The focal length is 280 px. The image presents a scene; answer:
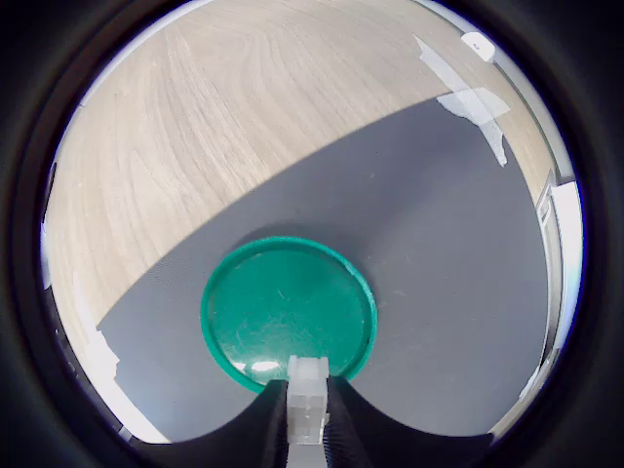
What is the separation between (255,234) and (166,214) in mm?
54

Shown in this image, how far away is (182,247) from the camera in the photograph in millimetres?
128

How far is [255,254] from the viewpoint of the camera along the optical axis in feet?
0.42

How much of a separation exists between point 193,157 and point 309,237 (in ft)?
0.25

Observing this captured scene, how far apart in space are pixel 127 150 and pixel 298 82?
4.87 inches

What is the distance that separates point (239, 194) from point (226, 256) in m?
0.03

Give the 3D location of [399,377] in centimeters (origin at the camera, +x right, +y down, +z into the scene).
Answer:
(4.9, 7.9, 13.3)

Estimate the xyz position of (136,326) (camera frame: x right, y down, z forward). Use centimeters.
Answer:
(-11.3, 5.4, 12.5)

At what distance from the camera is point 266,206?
0.429 ft

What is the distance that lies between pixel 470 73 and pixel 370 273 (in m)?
0.20

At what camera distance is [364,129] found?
13.4 centimetres

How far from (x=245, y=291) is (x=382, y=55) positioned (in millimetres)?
173

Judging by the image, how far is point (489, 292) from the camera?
13.7cm

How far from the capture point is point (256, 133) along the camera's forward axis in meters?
0.13

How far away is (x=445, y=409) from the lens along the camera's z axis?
0.14m

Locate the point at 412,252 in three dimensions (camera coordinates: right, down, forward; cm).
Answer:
(5.0, 0.5, 13.4)

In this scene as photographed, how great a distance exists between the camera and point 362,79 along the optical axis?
135 millimetres

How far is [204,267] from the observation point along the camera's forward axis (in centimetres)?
12.9
